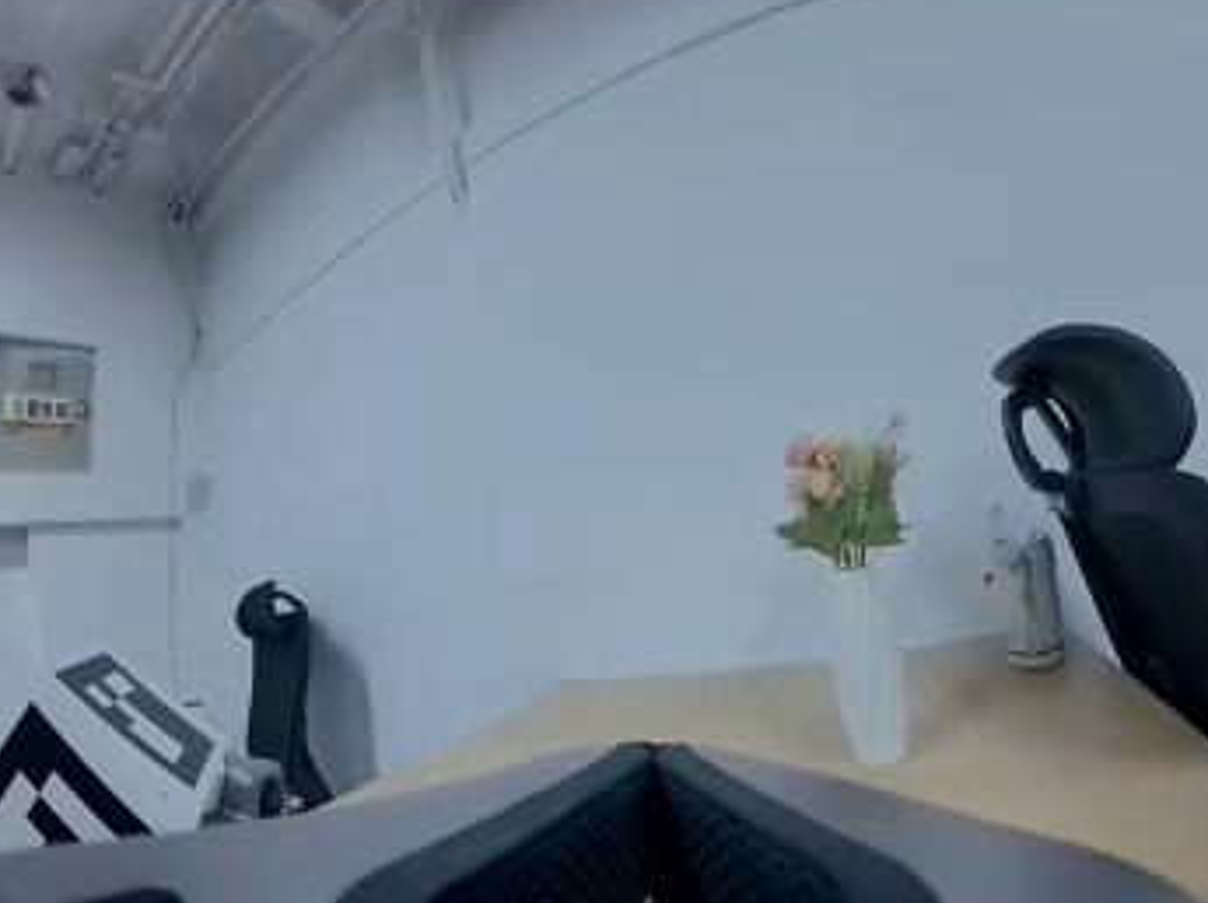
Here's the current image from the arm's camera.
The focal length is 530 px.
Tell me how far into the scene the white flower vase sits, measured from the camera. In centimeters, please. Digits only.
49.1
